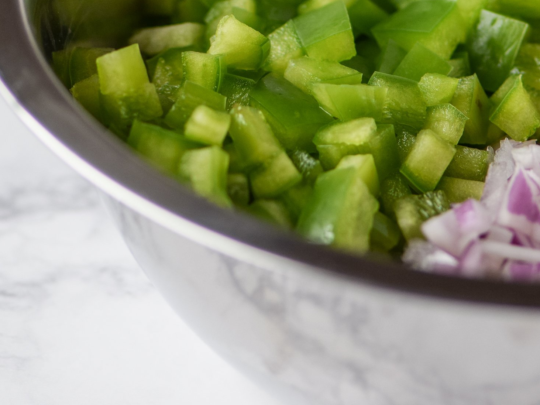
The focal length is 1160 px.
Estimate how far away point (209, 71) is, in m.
0.19
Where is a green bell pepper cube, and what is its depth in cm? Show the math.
Position in the image: (424, 26)
Opposite edges: (372, 30), (463, 23)
Size in pixels = sqrt((463 - 372)^2 + (30 - 23)^2) = 91 px
True size: about 1.6 cm
Distance = focal length * true size / size in pixels = 1160 * 1.6 / 91 = 20.4 cm
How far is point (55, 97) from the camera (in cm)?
16.5
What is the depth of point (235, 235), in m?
0.15
